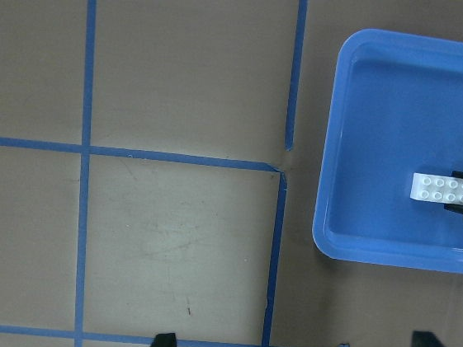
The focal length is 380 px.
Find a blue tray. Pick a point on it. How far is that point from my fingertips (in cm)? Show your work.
Where the fingertips would meet: pixel (295, 336), depth ≈ 16.0 cm
Blue tray: pixel (422, 105), depth ≈ 46.7 cm
Forward = object depth - fingertip depth = 46.7 - 16.0 = 30.7 cm
Right of the fingertips ≈ 17.9 cm
Down from the fingertips ≈ -17.3 cm
Straight-line distance = √(forward² + right² + down²) = √(30.7² + 17.9² + (-17.3)²) = 39.5 cm
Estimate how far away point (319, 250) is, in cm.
49.1
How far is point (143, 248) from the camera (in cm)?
48.3
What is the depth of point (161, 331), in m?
0.500
